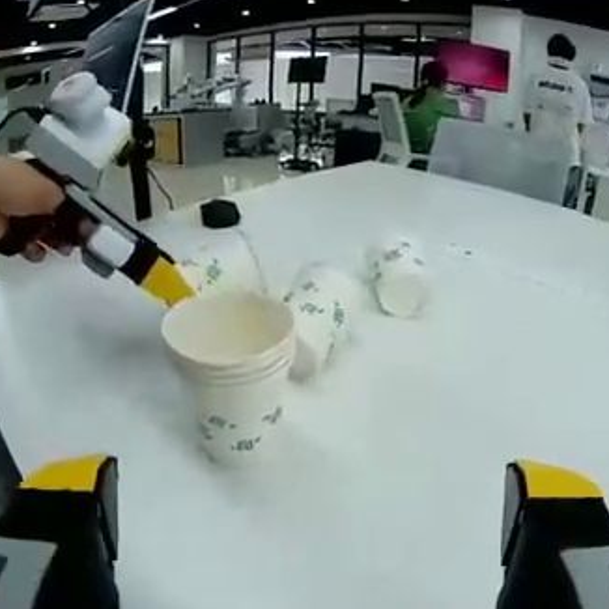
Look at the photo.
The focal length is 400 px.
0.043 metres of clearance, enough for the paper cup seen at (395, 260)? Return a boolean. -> false
